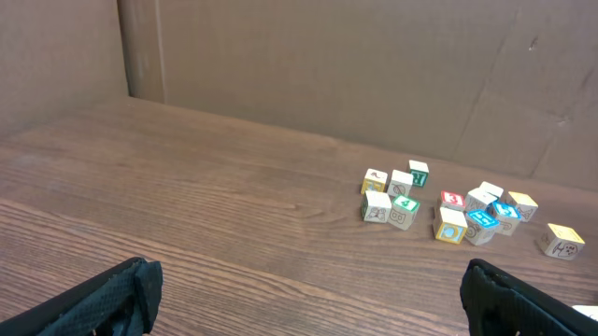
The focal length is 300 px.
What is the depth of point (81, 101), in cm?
62.9
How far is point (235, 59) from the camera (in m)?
0.646
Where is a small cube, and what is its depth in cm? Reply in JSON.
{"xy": [562, 243], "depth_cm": 37.0}
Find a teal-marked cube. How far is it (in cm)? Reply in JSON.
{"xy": [418, 167], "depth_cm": 48.8}
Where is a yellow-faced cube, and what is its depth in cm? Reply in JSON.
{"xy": [449, 225], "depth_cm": 37.2}
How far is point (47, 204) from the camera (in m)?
0.353
